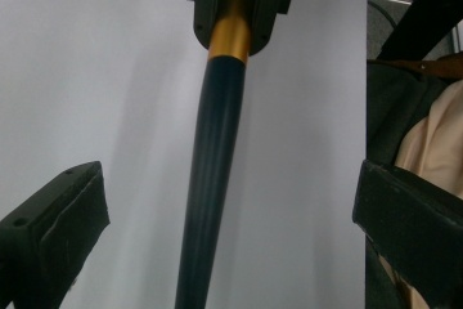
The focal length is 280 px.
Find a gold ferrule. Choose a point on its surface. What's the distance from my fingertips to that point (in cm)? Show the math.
Where the fingertips would meet: pixel (224, 173), depth ≈ 11.4 cm
Gold ferrule: pixel (232, 34), depth ≈ 11.2 cm
Forward = object depth - fingertip depth = 11.2 - 11.4 = -0.2 cm
Right of the fingertips ≈ 0.3 cm
Down from the fingertips ≈ -5.6 cm
Total distance = √(forward² + right² + down²) = √((-0.2)² + 0.3² + (-5.6)²) = 5.6 cm
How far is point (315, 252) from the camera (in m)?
0.168
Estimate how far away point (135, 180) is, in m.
0.169
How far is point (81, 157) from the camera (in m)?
0.170
